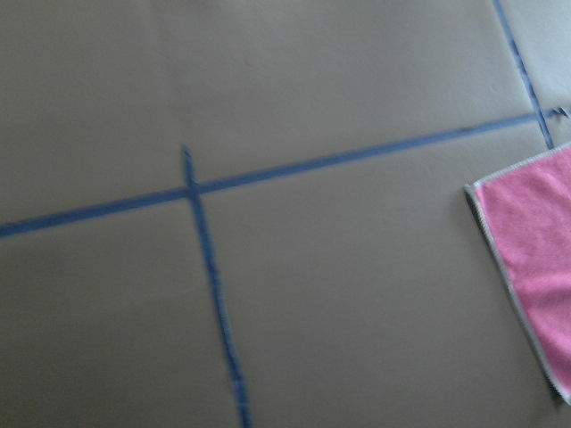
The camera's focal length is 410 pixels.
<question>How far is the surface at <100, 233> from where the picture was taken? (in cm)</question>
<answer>It's roughly 30.7 cm from the lens.</answer>
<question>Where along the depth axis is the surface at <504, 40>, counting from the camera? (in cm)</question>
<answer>The camera is 45.8 cm from the surface at <504, 40>.</answer>
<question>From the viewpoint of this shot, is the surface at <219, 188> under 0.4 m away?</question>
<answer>Yes</answer>
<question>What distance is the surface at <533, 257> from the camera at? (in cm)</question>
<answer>Depth: 40.8 cm.</answer>
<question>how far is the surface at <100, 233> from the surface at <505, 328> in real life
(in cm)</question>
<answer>Roughly 36.4 cm.</answer>
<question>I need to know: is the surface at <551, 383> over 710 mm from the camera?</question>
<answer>No</answer>
